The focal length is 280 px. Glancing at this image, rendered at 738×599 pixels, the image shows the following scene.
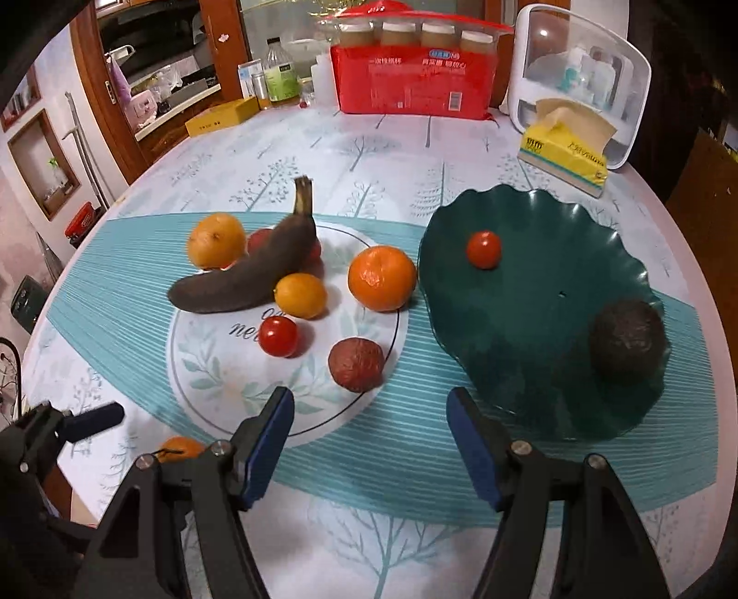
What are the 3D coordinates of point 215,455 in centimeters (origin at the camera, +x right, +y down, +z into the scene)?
(-4.7, 4.2, 6.8)

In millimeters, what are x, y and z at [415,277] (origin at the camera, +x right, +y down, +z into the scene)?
(30, -26, 181)

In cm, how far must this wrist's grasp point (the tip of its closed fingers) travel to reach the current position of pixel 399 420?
4.2

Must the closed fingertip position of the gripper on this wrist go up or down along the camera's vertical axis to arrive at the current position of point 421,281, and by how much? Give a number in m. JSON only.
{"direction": "up", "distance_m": 0.059}

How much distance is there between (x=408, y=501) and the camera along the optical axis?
0.435 feet

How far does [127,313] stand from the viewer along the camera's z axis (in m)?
0.216

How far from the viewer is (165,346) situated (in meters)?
0.193

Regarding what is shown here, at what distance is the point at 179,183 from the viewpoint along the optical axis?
35.4cm

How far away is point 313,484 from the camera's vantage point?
0.461ft

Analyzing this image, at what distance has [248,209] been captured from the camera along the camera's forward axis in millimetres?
279

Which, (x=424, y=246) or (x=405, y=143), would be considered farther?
(x=405, y=143)

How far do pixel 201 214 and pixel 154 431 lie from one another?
0.258 meters

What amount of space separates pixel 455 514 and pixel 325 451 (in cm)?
8.5

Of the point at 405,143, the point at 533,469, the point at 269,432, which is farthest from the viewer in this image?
the point at 405,143

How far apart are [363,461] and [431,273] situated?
12.6 cm

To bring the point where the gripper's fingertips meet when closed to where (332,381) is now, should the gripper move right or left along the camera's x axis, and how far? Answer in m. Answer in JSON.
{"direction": "left", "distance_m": 0.025}

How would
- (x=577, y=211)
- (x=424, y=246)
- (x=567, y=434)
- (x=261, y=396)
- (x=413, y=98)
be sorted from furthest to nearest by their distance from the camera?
(x=413, y=98) > (x=577, y=211) > (x=424, y=246) > (x=261, y=396) > (x=567, y=434)

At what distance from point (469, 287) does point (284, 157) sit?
0.318 meters

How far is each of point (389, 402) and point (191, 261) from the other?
0.198 metres

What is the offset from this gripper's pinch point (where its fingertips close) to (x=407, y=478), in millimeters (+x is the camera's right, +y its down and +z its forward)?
(20, 55, 11)

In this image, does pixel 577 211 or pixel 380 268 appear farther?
pixel 577 211

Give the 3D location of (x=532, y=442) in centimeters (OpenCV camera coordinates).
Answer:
(10.1, 7.9, 14.3)

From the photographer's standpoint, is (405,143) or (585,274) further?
(405,143)

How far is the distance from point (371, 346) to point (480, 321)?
7.9 cm

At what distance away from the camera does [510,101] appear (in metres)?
0.354

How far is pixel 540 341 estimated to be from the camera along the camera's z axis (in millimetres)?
172

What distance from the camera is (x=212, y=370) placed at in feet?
0.594
